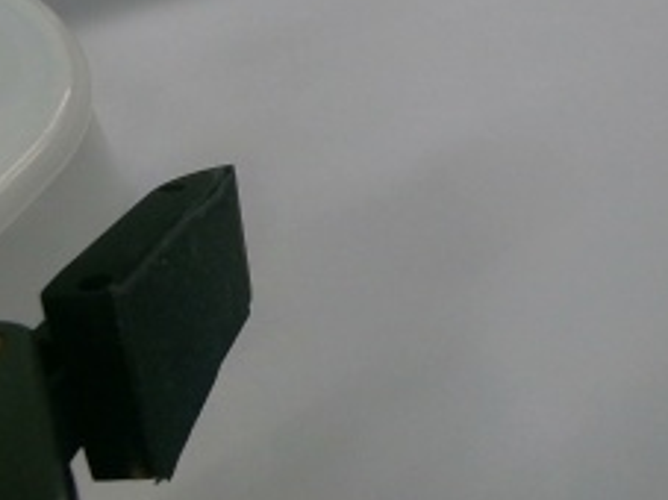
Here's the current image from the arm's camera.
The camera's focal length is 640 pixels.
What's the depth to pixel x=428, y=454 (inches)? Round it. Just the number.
7
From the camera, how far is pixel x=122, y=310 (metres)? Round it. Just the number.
0.07
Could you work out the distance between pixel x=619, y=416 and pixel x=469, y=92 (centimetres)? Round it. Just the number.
12
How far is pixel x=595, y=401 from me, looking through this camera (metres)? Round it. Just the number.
0.18
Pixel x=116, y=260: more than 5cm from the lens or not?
Yes.
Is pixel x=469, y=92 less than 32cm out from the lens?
Yes.
